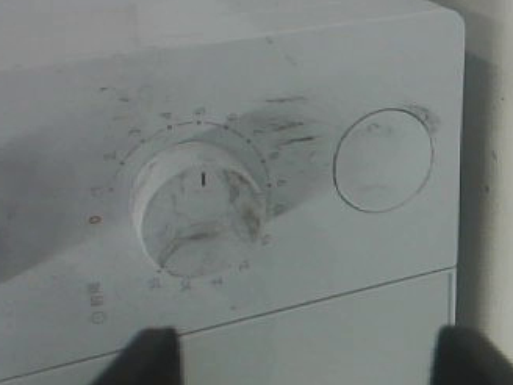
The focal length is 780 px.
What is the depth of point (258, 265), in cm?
25.3
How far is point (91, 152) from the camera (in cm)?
22.0
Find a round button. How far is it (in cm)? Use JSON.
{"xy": [380, 161], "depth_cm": 25.5}
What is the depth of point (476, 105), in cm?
28.6
